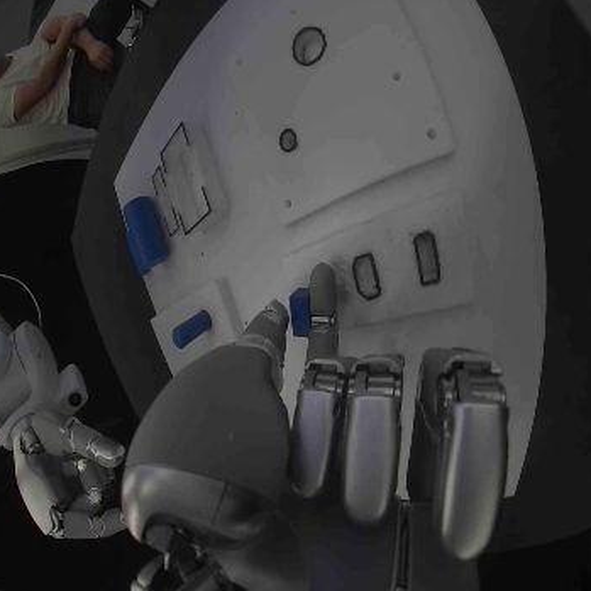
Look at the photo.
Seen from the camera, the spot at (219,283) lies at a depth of 18.5cm.
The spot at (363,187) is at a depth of 12.3cm.
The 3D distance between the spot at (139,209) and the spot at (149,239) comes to 2.8cm.
